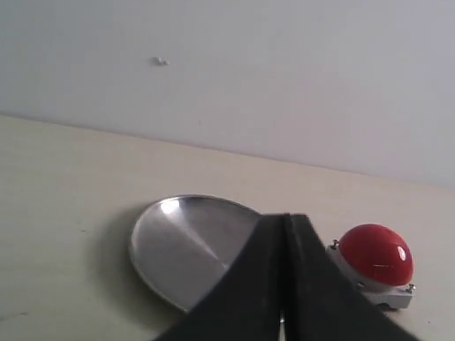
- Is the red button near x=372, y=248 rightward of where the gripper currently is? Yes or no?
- Yes.
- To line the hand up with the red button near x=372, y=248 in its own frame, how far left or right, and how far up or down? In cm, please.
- Right 10.2 centimeters; down 23.0 centimeters.
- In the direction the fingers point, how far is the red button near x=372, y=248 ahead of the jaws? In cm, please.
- ~31.7 centimeters.
